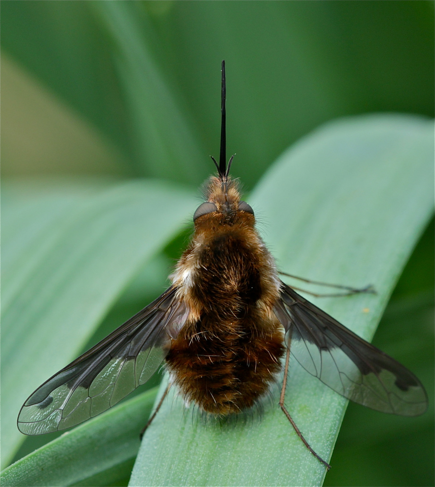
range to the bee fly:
3.1 cm
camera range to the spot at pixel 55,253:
4.0 cm
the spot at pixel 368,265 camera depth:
3.5 cm
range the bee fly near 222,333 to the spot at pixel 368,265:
0.9 cm
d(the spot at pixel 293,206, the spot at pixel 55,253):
1.5 cm
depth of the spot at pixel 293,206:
4.0 cm
